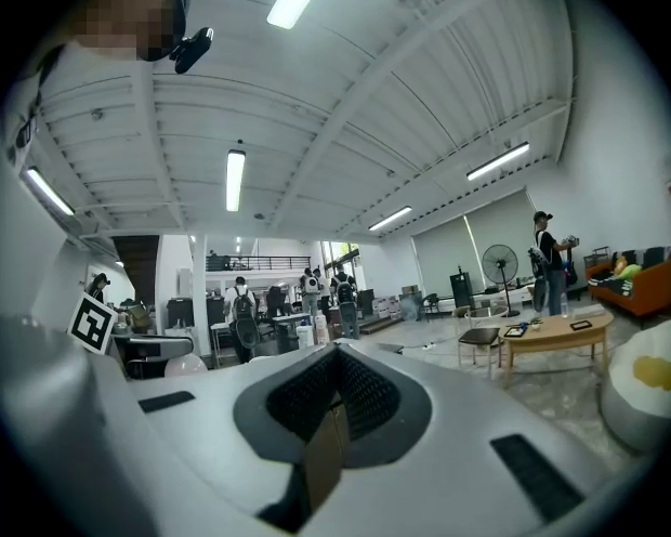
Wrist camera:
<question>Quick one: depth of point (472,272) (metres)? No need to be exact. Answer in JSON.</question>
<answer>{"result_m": 3.7}</answer>
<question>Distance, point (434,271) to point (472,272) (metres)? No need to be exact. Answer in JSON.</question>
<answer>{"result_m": 1.1}</answer>
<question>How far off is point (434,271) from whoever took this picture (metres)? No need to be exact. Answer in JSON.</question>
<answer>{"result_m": 4.6}</answer>
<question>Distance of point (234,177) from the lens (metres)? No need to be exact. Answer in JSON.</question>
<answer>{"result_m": 1.7}</answer>
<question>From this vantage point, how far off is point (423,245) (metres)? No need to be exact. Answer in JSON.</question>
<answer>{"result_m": 4.8}</answer>
